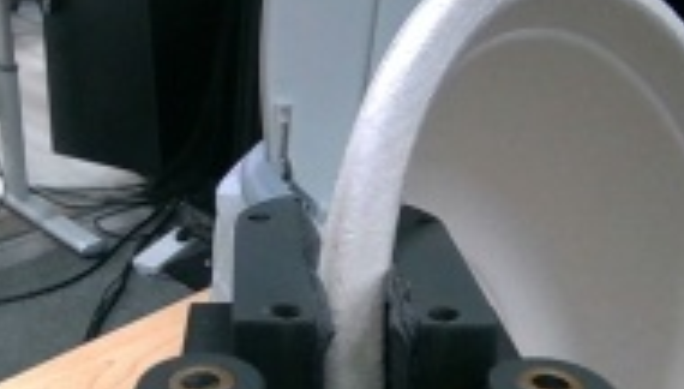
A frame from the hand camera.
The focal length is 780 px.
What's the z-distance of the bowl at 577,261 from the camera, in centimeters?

20.5 centimeters or so.

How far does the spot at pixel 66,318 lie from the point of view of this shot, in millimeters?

Estimated at 1664 millimeters.

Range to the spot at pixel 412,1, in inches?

Maybe 12.7 inches.

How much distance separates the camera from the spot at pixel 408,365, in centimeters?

Somewhere near 8.3 centimeters.

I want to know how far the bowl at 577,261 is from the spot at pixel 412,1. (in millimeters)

The distance is about 154 millimeters.

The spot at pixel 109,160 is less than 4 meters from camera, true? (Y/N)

Y.

